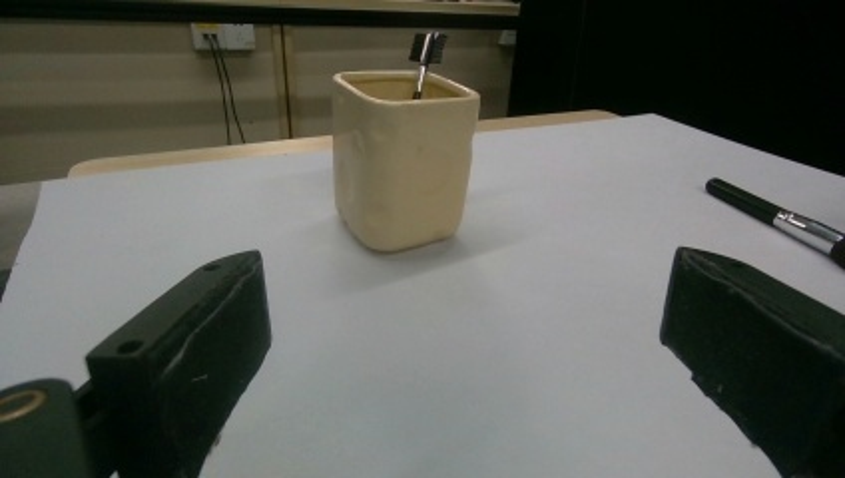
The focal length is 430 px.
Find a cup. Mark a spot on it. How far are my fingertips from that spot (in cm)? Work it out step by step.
Where the fingertips would meet: at (459, 267), depth ≈ 11.4 cm
Cup: at (403, 158), depth ≈ 26.7 cm
Forward = object depth - fingertip depth = 26.7 - 11.4 = 15.3 cm
Right of the fingertips ≈ -2.2 cm
Down from the fingertips ≈ -5.7 cm
Total distance = √(forward² + right² + down²) = √(15.3² + (-2.2)² + (-5.7)²) = 16.5 cm
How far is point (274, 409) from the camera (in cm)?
19.8
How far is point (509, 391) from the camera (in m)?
0.22
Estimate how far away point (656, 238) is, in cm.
36.1
